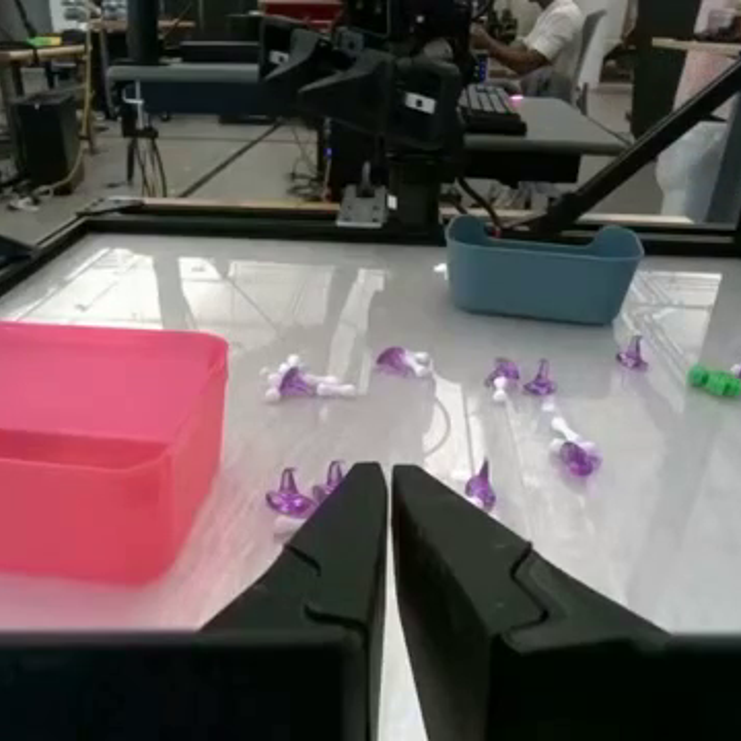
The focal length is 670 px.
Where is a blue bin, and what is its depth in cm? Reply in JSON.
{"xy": [550, 280], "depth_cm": 52.1}
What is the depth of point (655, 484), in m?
0.354
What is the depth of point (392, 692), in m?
0.244
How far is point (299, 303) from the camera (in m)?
0.570
